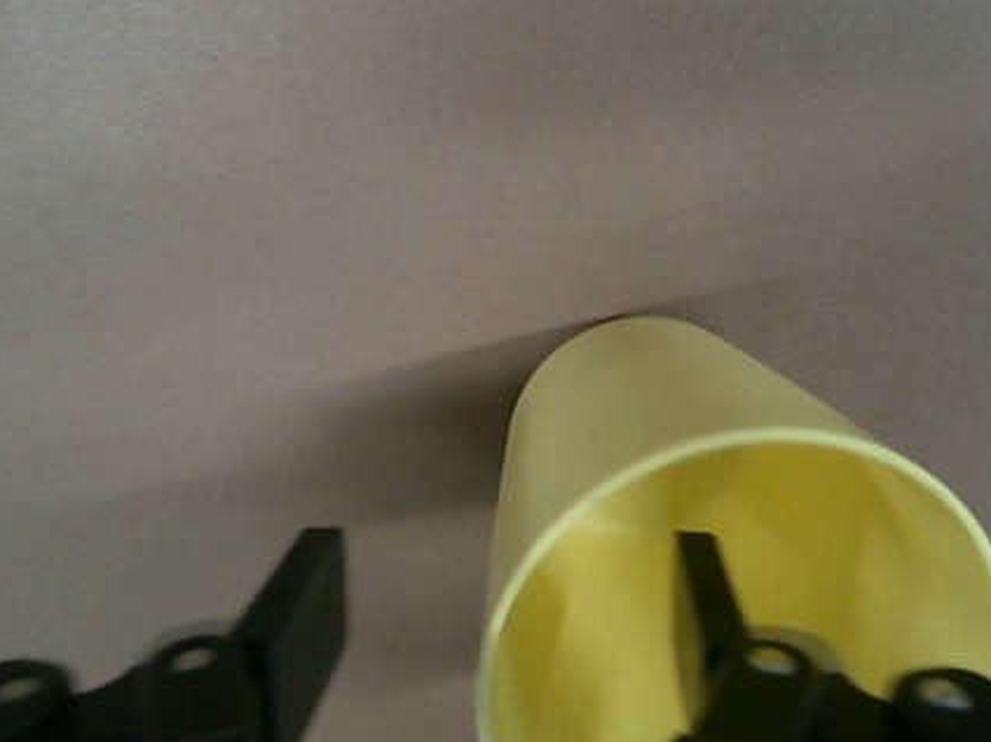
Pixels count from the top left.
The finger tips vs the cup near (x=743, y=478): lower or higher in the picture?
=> In the picture, the finger tips appear lower than the cup near (x=743, y=478).
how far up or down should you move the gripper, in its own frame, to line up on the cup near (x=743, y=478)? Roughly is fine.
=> Up by 1 centimetre.
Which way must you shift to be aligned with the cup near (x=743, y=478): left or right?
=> Right.
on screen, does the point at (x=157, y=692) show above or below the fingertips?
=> In the image, the point at (x=157, y=692) is below the fingertips.
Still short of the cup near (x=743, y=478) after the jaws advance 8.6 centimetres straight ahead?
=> Nope.
